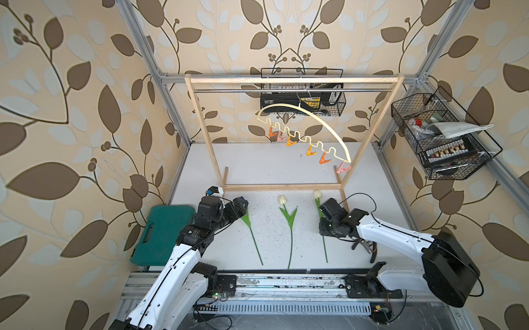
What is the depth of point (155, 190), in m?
0.96
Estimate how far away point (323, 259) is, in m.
0.82
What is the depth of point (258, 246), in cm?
85.1
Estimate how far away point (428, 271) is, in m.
0.43
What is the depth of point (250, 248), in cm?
85.0
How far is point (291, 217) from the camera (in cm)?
92.2
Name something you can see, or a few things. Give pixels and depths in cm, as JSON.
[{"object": "connector box in basket", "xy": [433, 154], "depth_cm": 71.1}]
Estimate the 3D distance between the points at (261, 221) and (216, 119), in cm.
60.9
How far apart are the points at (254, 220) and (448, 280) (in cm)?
68.0
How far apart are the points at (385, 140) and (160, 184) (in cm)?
126.3
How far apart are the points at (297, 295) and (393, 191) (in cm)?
68.6
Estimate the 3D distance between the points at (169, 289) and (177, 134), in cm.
89.2
